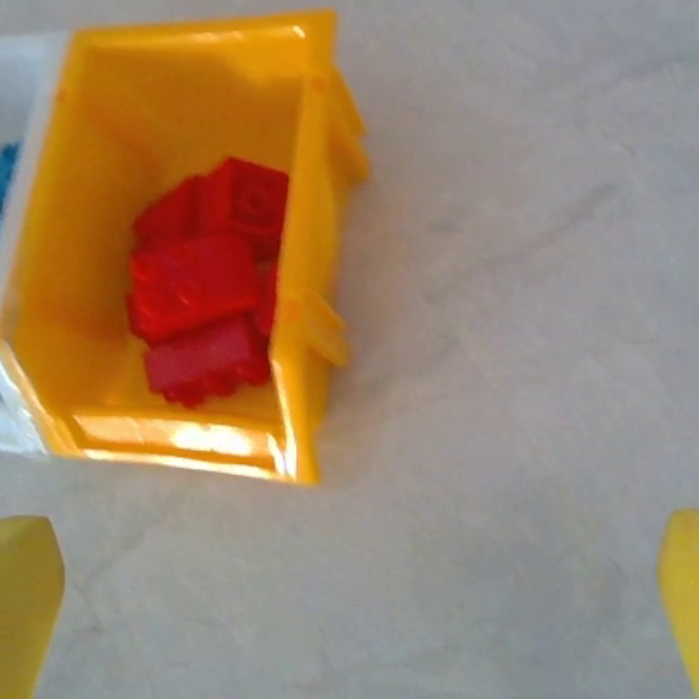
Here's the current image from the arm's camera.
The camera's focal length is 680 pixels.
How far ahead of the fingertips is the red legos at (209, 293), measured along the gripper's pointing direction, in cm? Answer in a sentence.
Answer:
For the fingertips to be even with the red legos at (209, 293), the arm must advance 17.7 cm.
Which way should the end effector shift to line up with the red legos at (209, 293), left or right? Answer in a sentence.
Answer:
Relative to the end effector, the red legos at (209, 293) falls on the left.
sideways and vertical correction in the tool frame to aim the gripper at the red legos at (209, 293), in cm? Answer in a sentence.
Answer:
The in-plane displacement from the gripper axis to the red legos at (209, 293) amounts to 5.8 cm left and 4.8 cm down.
